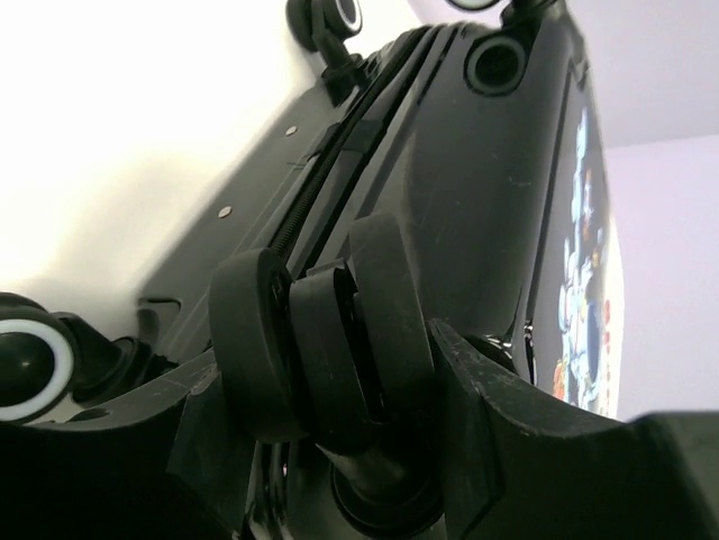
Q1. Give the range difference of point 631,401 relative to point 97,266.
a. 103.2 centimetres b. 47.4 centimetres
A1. b. 47.4 centimetres

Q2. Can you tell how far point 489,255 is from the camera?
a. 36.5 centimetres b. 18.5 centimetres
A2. b. 18.5 centimetres

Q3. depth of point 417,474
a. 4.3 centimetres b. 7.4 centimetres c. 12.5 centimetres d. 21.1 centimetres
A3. c. 12.5 centimetres

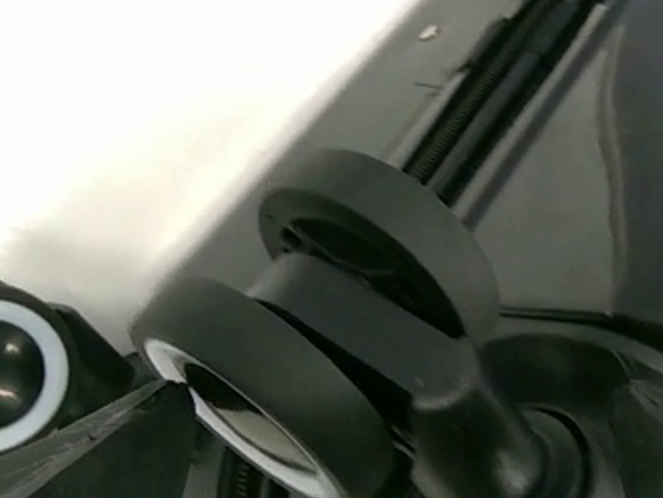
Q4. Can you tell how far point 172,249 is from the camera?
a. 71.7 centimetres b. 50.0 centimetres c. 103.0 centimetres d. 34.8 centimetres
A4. d. 34.8 centimetres

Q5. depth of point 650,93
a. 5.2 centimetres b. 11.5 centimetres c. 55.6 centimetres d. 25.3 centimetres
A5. d. 25.3 centimetres

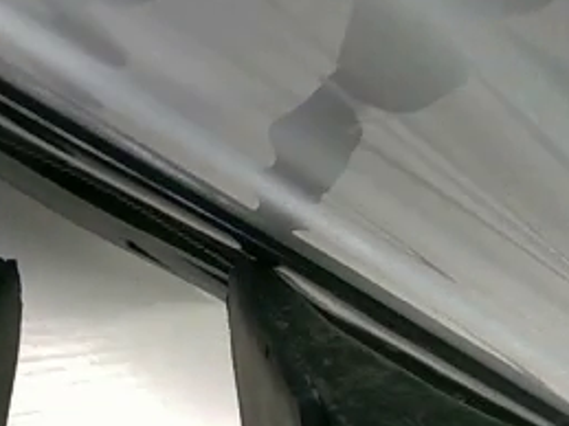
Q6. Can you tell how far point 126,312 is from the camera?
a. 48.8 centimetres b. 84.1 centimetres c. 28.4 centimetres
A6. c. 28.4 centimetres

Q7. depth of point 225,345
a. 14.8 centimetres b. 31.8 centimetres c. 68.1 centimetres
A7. b. 31.8 centimetres

